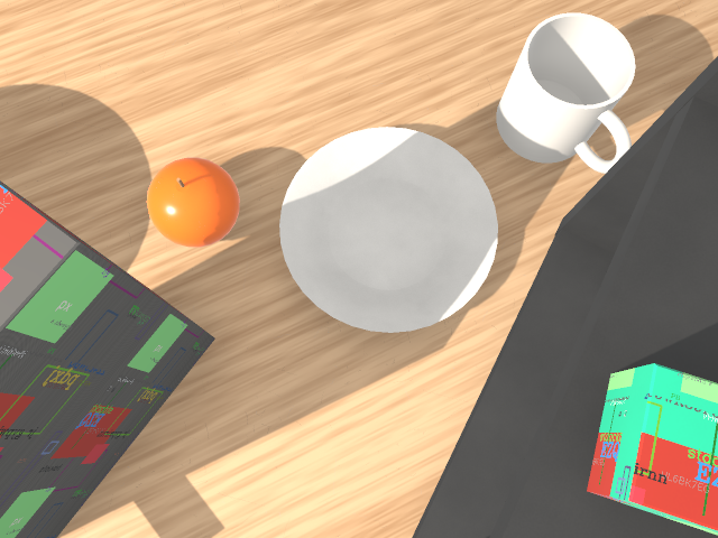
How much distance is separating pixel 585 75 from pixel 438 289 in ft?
0.688

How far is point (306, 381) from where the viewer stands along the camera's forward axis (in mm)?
426

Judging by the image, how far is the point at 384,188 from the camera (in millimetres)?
463

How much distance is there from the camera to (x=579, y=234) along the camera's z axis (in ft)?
1.435

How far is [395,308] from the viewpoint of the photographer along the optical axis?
42.8cm

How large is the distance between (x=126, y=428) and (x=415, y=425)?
0.196 m

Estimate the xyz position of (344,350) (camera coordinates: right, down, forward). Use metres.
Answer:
(-0.010, 0.060, 0.432)

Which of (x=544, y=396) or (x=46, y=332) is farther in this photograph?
(x=544, y=396)

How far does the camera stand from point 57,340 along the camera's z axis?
9.71 inches

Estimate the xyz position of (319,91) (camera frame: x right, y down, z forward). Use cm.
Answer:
(-3.3, -14.9, 49.2)

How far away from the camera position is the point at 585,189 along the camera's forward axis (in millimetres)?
469

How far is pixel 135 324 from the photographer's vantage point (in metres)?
0.302

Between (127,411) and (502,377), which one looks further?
(502,377)

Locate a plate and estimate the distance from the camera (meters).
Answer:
(388, 230), 0.454 meters

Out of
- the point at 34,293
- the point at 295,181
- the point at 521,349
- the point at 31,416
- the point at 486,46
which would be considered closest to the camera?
the point at 34,293

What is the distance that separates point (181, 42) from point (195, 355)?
27.3cm

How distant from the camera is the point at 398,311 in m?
0.426

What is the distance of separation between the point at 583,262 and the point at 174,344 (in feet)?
0.967

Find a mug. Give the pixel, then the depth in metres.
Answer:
[573, 75], 0.474 metres
